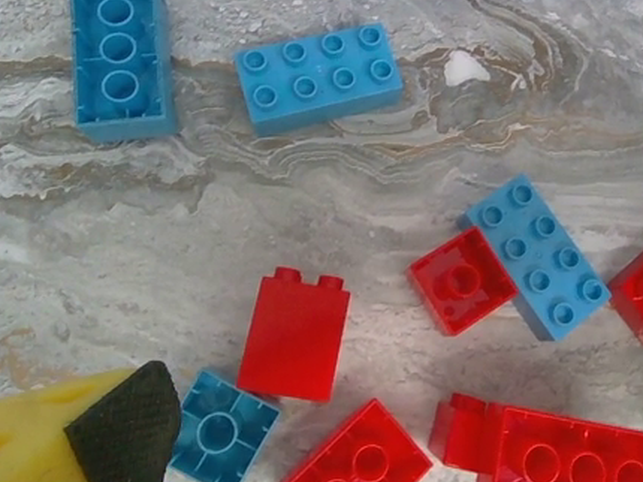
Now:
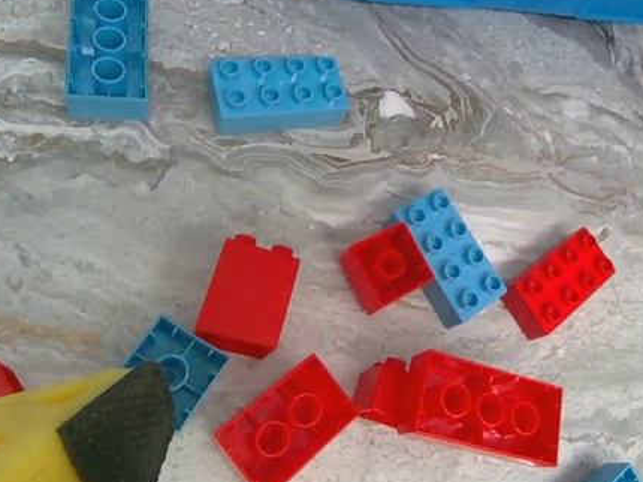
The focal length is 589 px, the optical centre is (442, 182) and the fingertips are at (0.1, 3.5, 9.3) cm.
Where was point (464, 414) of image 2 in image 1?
out of view
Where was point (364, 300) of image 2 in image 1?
[436, 319]
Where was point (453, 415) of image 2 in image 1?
out of view
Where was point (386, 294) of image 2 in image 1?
[459, 317]
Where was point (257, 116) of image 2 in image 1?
[293, 114]
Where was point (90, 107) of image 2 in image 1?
[105, 133]
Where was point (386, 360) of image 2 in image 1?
[464, 395]
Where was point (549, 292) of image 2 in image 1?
out of view
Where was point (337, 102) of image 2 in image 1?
[386, 83]
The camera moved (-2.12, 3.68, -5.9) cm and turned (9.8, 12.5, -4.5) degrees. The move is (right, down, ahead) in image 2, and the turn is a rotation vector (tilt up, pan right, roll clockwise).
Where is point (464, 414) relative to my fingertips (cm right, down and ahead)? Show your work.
In image 1: out of view, so can't triangulate
Depth by eye ≈ 22.8 cm
Right of the camera = (x − centre x) × depth ÷ focal length = (464 − 442) × 22.8 ÷ 589 = 0.9 cm
Down from the camera = (y − centre y) × depth ÷ focal length = (414 − 182) × 22.8 ÷ 589 = 9.0 cm
Offset = (right, down, depth) − fingertips = (0.9, 9.0, 22.8) − (0.1, 3.5, 9.3) = (0.8, 5.5, 13.5) cm
Would the fingertips close on that exact spot? no
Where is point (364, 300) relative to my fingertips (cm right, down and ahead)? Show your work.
In image 1: (436, 319)
Lens distortion: small
Corrected for the turn = (436, 319) rotated by (-9.8, -12.5, 4.5) degrees = (285, 431)
Parallax in y = 431 − 300 = 131 px
Pixels from centre = 431 − 182 = 249 px
Depth = (focal length × move down − pixels from centre × move ahead) ÷ parallax = (589 × 3.68 − 249 × (-5.9)) ÷ 131 = (2167.52 − (-1469.1)) ÷ 131 = 3636.62 ÷ 131 = 27.8 cm
Right of the camera = (x − centre x) × depth ÷ focal length = (364 − 442) × 27.8 ÷ 589 = -3.7 cm
Down from the camera = (y − centre y) × depth ÷ focal length = (300 − 182) × 27.8 ÷ 589 = 5.6 cm
Offset = (right, down, depth) − fingertips = (-3.7, 5.6, 27.8) − (0.1, 3.5, 9.3) = (-3.8, 2.1, 18.5) cm
Would the fingertips close on that exact spot? no
